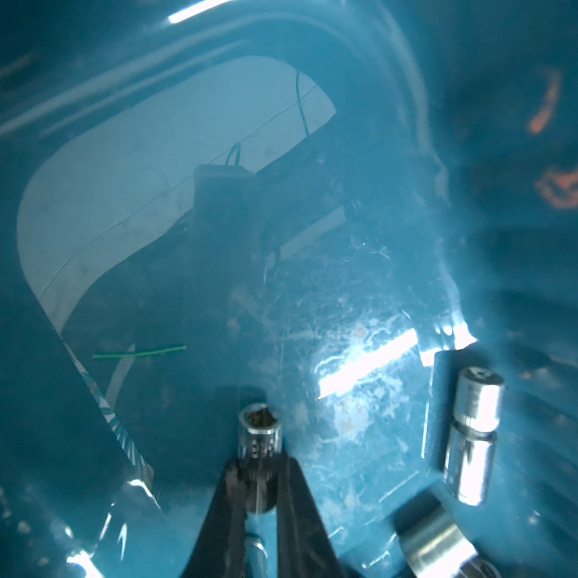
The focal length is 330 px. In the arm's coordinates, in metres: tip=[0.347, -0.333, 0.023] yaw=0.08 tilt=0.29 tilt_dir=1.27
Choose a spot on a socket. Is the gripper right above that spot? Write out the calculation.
Socket: at (260, 435)
Going straight down, the gripper lands at: (261, 471)
Error right in the image ~ -0.002 m
Error up in the image ~ 0.017 m
Image right, in the arm's axes = (cos(yaw), sin(yaw)) = (cos(0.08), sin(0.08)) = (0.997, 0.080)
Image up, in the arm's axes = (-sin(yaw), cos(yaw)) = (-0.080, 0.997)
Move = error right * image right + error up * image up = -0.002 * (0.997, 0.080) + 0.017 * (-0.080, 0.997) = (-0.003, 0.017) m
New position = tip + move = (0.347, -0.333) + (-0.003, 0.017) = (0.344, -0.316) m
Length of the move = sqrt((-0.003)**2 + 0.017**2) = 0.017 m
Lined up (within 0.02 m)? 0.017 < 0.02, so yes
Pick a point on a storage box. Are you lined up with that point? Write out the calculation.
Storage box: at (348, 280)
Going straight down, the gripper lands at: (261, 471)
Error right in the image ~ 0.023 m
Error up in the image ~ 0.052 m
Image right, in the arm's axes = (cos(yaw), sin(yaw)) = (cos(0.08), sin(0.08)) = (0.997, 0.080)
Image up, in the arm's axes = (-sin(yaw), cos(yaw)) = (-0.080, 0.997)
Move = error right * image right + error up * image up = 0.023 * (0.997, 0.080) + 0.052 * (-0.080, 0.997) = (0.019, 0.054) m
New position = tip + move = (0.347, -0.333) + (0.019, 0.054) = (0.366, -0.279) m
Length of the move = sqrt(0.019**2 + 0.054**2) = 0.057 m
Lined up (within 0.02 m)? 0.057 >= 0.02, so no
